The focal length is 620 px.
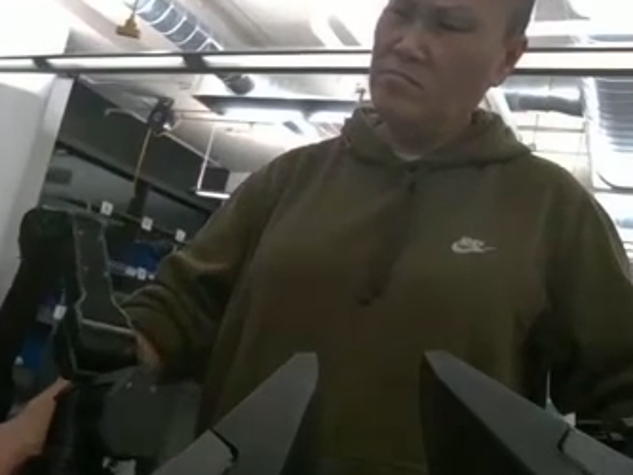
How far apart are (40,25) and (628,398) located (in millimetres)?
4319

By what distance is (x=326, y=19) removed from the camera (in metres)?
3.455

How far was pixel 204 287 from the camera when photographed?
0.663 metres

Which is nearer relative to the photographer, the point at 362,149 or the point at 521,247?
the point at 521,247

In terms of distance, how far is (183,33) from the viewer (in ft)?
11.806

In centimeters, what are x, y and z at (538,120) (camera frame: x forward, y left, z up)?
(387.8, -139.9, 73.3)

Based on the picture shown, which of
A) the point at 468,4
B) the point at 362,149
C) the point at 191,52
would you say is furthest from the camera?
the point at 191,52

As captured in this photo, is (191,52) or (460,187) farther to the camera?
(191,52)

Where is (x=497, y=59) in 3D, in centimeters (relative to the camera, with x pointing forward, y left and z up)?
(62.5, -18.3, 17.9)

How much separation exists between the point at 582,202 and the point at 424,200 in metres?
0.154

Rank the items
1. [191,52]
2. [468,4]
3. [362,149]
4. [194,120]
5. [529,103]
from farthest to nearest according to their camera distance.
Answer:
[194,120]
[529,103]
[191,52]
[362,149]
[468,4]

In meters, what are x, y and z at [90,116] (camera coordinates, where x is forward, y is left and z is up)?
(5.202, 1.896, 1.011)

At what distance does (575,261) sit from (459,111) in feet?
0.625

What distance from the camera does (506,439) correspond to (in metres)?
0.071

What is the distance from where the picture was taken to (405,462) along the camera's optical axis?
20.20 inches

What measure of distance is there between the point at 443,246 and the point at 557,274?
0.112 m

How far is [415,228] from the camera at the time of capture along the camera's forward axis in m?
0.599

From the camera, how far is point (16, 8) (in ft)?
13.085

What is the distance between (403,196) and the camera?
0.620 meters

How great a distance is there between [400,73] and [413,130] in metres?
0.059

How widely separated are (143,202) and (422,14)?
4957 mm

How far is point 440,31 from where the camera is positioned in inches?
23.95

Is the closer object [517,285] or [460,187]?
[517,285]
